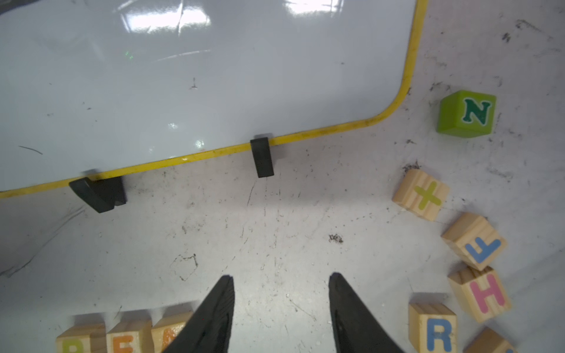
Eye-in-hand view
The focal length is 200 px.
EE-frame delta to the whiteboard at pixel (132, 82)	Left by 0.092 m, then up by 0.079 m, then forward by 0.069 m
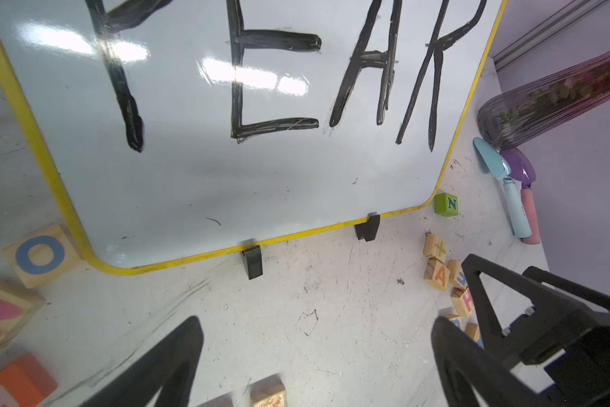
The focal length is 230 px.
EE-frame delta to the whiteboard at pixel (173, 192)	Left by 0.102 m, then up by 0.021 m, then forward by 0.082 m
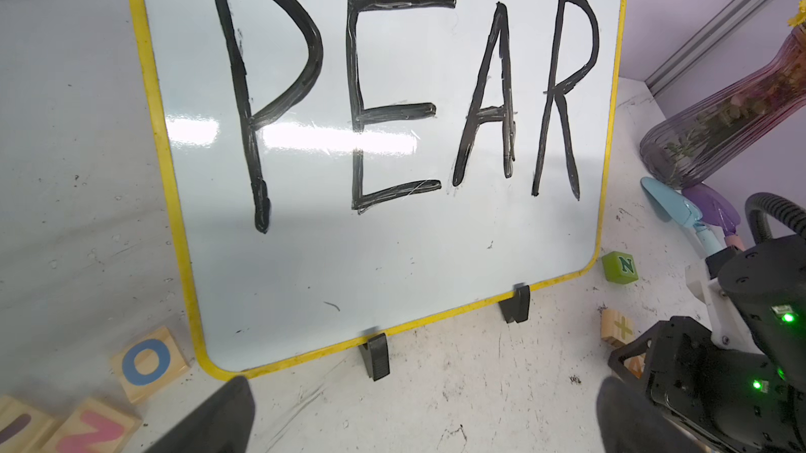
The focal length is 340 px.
EE-frame delta to the whiteboard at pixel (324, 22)	Left by 0.061 m, then up by 0.086 m, then forward by 0.159 m
